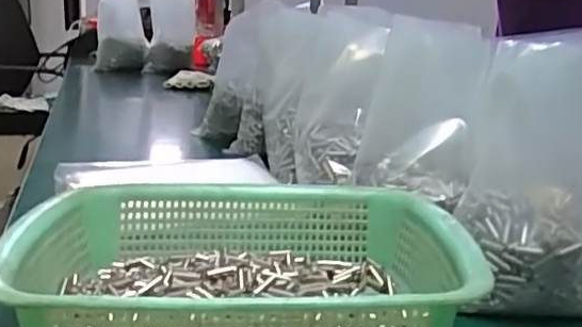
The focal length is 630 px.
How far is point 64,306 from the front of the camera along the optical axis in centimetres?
32.8

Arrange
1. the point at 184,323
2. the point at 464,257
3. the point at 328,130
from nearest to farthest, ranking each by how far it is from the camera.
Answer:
the point at 184,323
the point at 464,257
the point at 328,130

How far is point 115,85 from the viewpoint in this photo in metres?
1.823

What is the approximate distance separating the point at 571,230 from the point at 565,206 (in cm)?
5.6

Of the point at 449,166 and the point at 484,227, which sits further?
the point at 449,166

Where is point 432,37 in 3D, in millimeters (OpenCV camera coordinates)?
(138, -123, 612)

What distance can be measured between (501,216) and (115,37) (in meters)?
1.432

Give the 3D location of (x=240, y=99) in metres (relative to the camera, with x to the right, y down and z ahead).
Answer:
(-0.077, -0.098, 0.967)

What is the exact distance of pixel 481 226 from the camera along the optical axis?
50.0cm

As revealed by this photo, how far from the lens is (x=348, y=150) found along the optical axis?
0.696 metres

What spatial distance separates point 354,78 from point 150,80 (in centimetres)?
110.1

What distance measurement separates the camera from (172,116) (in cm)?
175.1

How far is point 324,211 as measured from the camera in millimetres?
541

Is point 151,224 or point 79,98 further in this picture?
point 79,98

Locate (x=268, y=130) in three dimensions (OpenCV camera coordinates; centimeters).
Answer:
(-3.1, -4.5, 86.3)

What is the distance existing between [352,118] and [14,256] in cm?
43.8

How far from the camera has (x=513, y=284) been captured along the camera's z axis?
18.73 inches

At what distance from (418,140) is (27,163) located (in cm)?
230.6

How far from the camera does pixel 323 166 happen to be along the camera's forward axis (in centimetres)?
69.6

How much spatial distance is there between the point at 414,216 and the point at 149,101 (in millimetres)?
1360

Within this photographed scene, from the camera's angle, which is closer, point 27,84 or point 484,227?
point 484,227

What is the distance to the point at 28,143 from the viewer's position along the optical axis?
251.0 centimetres

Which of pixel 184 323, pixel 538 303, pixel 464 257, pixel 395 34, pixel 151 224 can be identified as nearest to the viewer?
pixel 184 323
